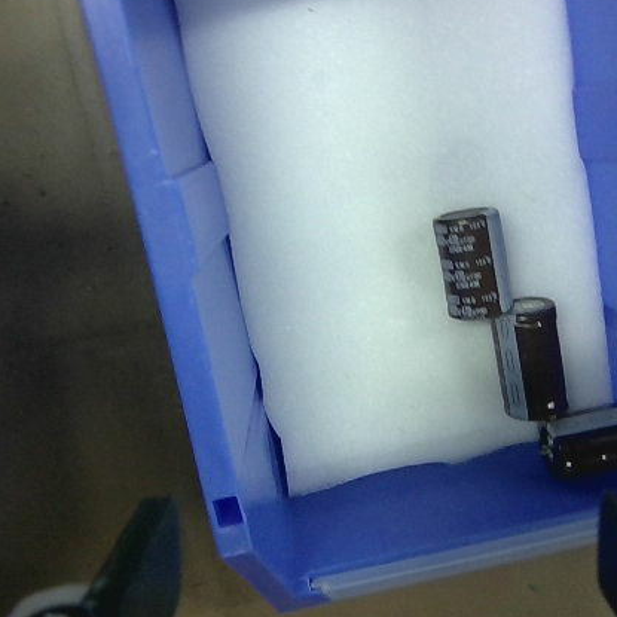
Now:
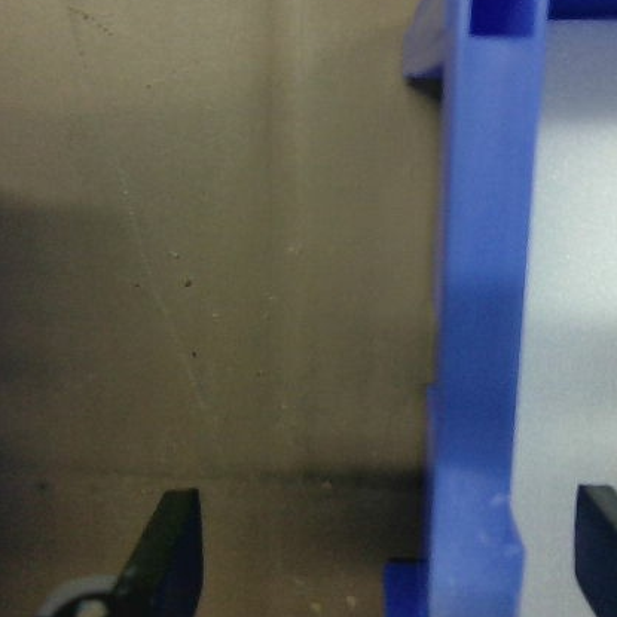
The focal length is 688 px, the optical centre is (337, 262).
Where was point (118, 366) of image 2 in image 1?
[7, 267]
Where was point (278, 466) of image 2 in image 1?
[141, 313]
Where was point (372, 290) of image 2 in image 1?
hidden
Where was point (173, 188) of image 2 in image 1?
[15, 126]
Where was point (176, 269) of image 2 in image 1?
[31, 185]
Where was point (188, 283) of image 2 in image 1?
[42, 193]
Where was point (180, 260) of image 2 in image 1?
[33, 177]
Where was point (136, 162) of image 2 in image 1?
out of view
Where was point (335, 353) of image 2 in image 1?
hidden
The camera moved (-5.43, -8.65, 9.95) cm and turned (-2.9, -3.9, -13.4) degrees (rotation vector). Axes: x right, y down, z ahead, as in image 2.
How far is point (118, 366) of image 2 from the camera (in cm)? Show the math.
Same point in image 1: (7, 267)
Lens distortion: small
Corrected for the turn = (7, 267) rotated by (2.9, 3.9, 13.4) degrees = (73, 163)
Disparity in y = 163 − 366 = -203 px
Pixels from centre = 163 − 262 = -99 px
Depth = (focal length × move down − pixels from centre × move ahead) ÷ disparity = (688 × (-8.65) − (-99) × 9.95) ÷ (-203) = (-5951.2 − (-985.05)) ÷ (-203) = -4966.15 ÷ (-203) = 24.5 cm
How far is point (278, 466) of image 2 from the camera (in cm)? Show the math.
Same point in image 1: (141, 313)
Lens distortion: small
Corrected for the turn = (141, 313) rotated by (2.9, 3.9, 13.4) degrees = (188, 237)
Disparity in y = 237 − 466 = -229 px
Pixels from centre = 237 − 262 = -25 px
Depth = (focal length × move down − pixels from centre × move ahead) ÷ disparity = (688 × (-8.65) − (-25) × 9.95) ÷ (-229) = (-5951.2 − (-248.75)) ÷ (-229) = -5702.45 ÷ (-229) = 24.9 cm
